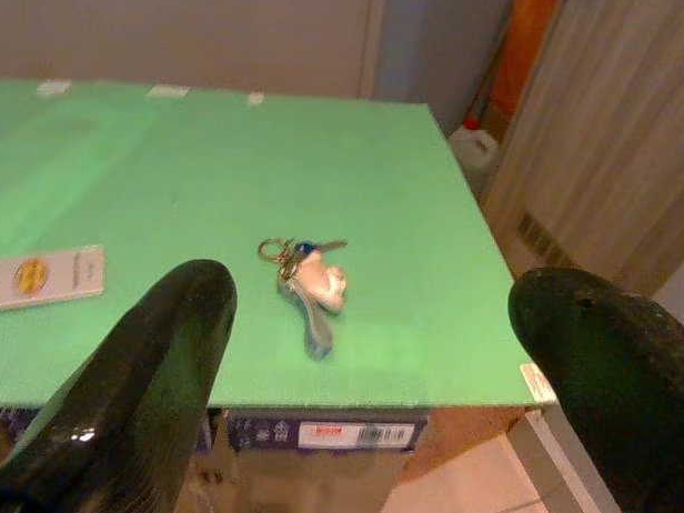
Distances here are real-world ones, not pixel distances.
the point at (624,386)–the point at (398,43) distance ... 107.3 cm
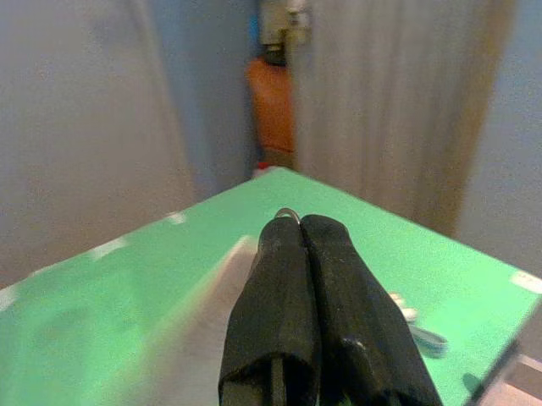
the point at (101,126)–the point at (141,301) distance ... 59.7 cm
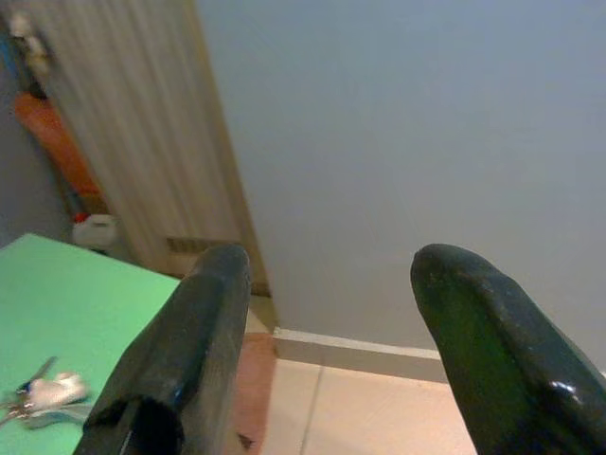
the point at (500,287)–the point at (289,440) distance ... 89.0 cm
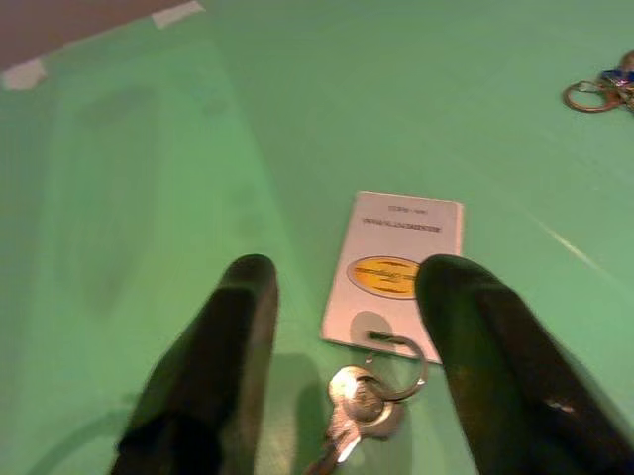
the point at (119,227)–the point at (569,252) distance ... 22.5 cm
